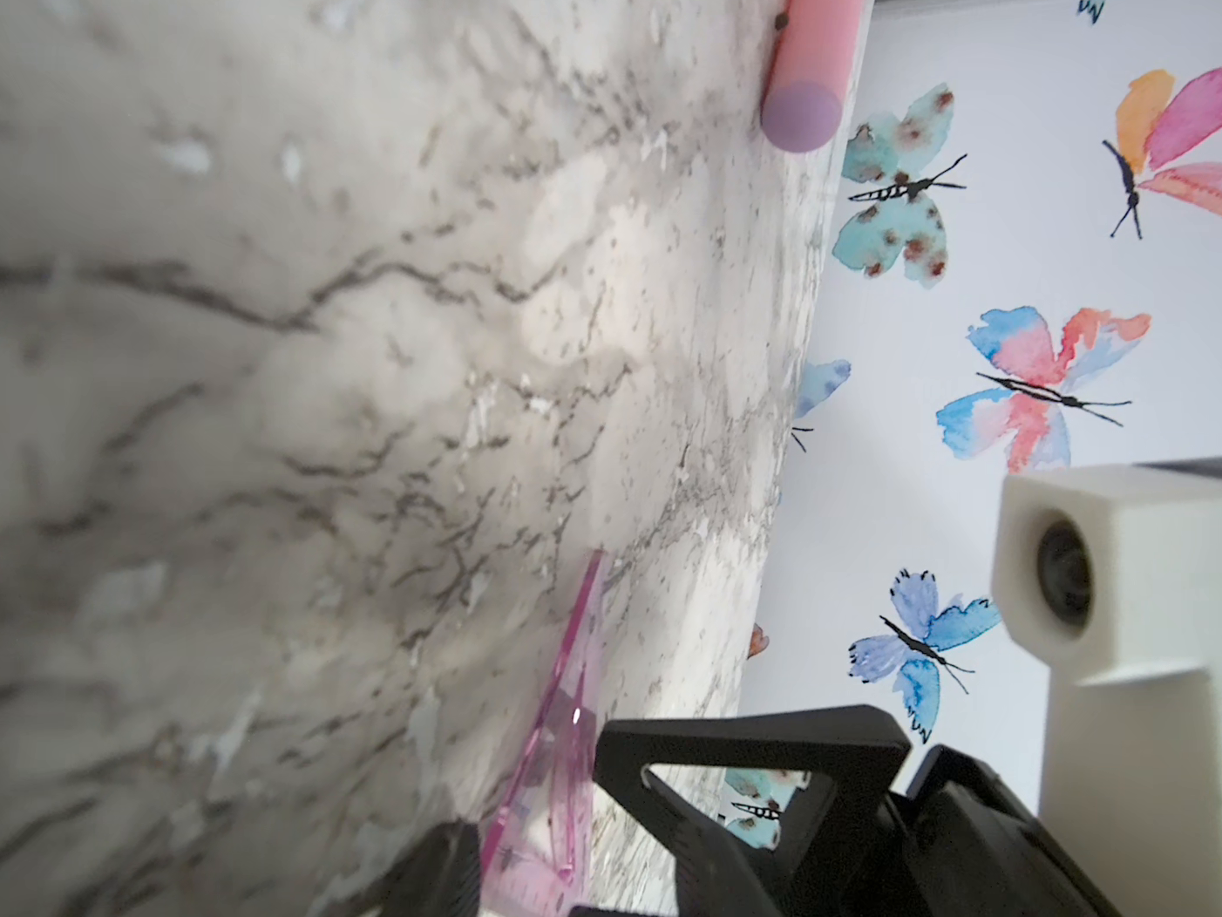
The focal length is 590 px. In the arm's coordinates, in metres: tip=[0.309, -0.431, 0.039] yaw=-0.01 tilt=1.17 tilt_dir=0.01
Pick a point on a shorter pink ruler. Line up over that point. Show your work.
Shorter pink ruler: pixel (535, 852)
Spot straight below the gripper: (462, 806)
Gap right in the picture ≈ 0.020 m
Gap up in the picture ≈ -0.035 m
Picture right, in the arm's axes = (cos(yaw), sin(yaw)) = (cos(-0.01), sin(-0.01)) = (1.000, -0.010)
Picture up, in the arm's axes = (-sin(yaw), cos(yaw)) = (0.010, 1.000)
Move = gap right × picture right + gap up × picture up = 0.020 × (1.000, -0.010) + (-0.035) × (0.010, 1.000) = (0.020, -0.035) m
Target = tip + move = (0.309, -0.431) + (0.020, -0.035) = (0.329, -0.466) m
Length of the move = √(0.020² + (-0.035)²) = 0.040 m
Lined up before the move (within 0.02 m)? 0.040 ≥ 0.02, so no
